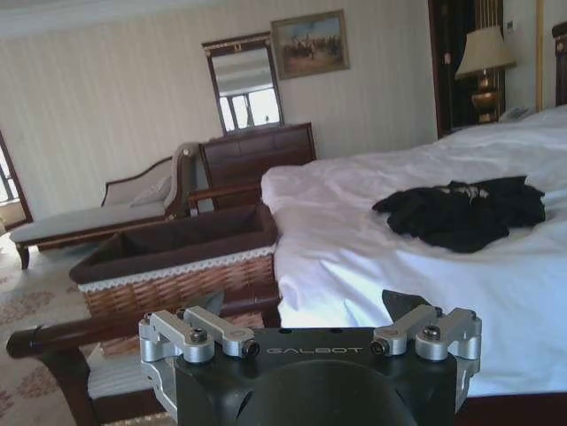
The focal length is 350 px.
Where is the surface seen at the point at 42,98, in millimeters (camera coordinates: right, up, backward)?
(-2513, 1236, -3595)

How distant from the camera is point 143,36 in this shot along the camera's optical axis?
3561mm

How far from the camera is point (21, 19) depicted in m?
3.424

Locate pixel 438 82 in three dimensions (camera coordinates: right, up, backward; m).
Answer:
(1.684, 1.485, -3.819)

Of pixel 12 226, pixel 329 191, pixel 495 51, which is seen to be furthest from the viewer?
pixel 12 226

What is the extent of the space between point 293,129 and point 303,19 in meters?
1.224

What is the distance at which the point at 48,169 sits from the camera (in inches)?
147.44

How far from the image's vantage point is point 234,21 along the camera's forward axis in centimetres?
361.1

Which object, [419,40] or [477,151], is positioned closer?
[477,151]

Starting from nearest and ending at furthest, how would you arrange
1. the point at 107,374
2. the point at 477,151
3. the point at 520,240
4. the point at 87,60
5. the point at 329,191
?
the point at 520,240 → the point at 107,374 → the point at 329,191 → the point at 477,151 → the point at 87,60

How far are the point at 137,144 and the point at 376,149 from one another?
2.669 m

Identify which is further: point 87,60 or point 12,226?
point 12,226

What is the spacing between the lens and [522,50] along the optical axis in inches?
103.07

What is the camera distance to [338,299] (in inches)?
18.63

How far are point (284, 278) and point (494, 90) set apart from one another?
293.7 centimetres

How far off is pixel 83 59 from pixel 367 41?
9.764ft

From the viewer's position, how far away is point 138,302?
0.689 m

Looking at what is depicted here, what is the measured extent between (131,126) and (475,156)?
135.76 inches

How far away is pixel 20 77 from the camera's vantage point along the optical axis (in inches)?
139.24

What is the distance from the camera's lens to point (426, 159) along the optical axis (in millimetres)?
1517

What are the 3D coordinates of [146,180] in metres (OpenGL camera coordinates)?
(-1.462, 0.390, -3.697)

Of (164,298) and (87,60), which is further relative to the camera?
(87,60)

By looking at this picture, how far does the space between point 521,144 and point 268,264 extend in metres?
1.241
